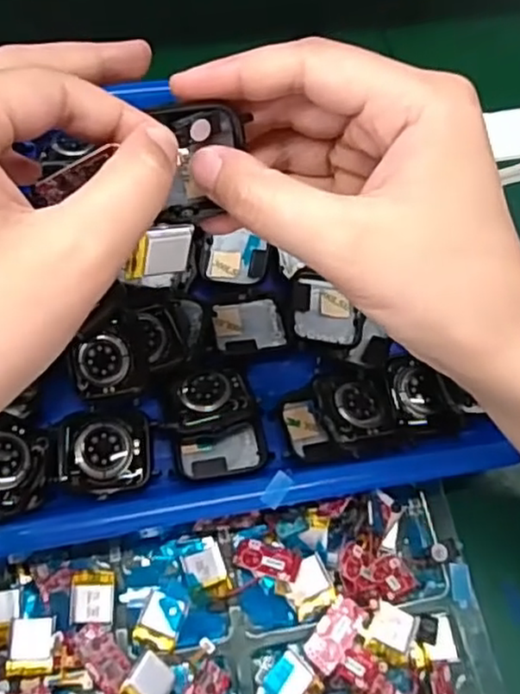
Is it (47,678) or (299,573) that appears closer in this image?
(47,678)

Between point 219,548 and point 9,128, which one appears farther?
point 219,548

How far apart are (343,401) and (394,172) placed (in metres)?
0.152

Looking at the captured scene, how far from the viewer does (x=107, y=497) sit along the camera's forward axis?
0.300 m

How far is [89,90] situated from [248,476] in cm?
19.6

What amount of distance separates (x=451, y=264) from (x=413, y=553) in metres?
0.189

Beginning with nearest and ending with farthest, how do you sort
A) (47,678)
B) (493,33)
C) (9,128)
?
1. (9,128)
2. (47,678)
3. (493,33)

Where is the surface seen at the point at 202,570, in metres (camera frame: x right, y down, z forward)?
(-0.026, 0.096, 0.310)

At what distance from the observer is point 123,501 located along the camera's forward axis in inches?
11.95

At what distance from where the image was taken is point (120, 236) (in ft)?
0.530

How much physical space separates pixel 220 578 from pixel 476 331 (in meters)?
0.174

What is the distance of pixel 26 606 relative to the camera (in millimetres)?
303

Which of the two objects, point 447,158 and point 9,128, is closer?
point 9,128

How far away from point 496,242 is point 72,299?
0.118m

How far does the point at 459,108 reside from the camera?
18.1 centimetres

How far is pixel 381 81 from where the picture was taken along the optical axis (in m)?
0.182

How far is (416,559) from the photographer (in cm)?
33.3

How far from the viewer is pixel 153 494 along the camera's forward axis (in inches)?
12.15

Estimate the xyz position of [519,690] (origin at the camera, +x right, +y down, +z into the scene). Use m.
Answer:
(0.113, 0.148, 0.327)

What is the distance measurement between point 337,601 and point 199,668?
0.210 ft

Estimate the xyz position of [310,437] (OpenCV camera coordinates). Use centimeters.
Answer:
(2.3, 4.1, 32.7)

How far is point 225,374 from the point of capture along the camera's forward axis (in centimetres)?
32.6

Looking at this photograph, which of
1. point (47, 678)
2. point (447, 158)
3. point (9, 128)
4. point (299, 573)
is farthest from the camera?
point (299, 573)
